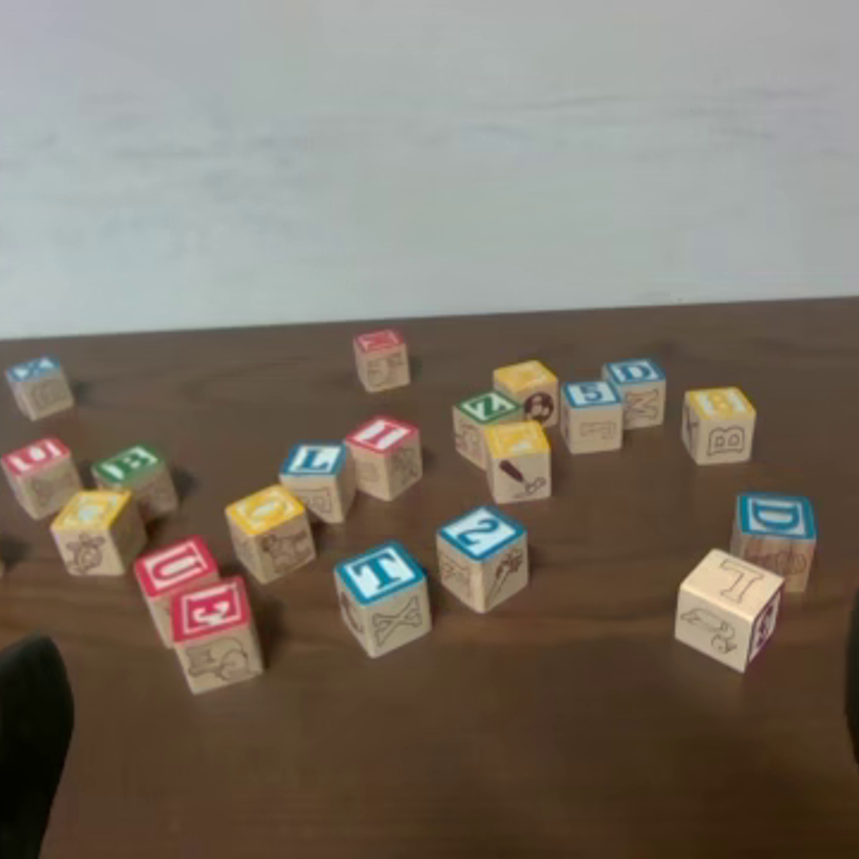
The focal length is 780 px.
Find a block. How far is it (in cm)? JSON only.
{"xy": [382, 588], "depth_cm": 31.3}
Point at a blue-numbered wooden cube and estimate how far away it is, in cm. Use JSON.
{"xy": [776, 516], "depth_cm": 33.5}
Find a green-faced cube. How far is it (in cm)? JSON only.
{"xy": [490, 409], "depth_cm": 43.0}
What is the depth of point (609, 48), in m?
0.523
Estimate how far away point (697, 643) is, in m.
0.311
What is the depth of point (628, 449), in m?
0.443
